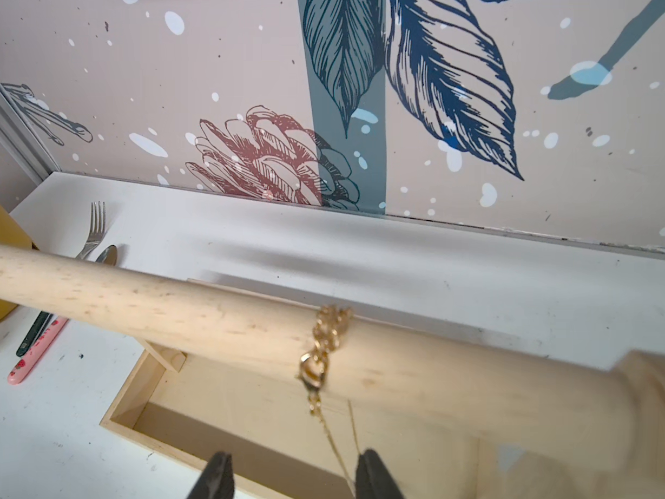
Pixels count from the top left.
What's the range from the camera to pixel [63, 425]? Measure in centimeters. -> 32.3 cm
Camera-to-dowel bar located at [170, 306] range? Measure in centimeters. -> 9.3 cm
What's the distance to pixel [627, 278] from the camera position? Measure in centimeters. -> 37.5 cm
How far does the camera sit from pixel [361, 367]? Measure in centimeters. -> 7.9 cm
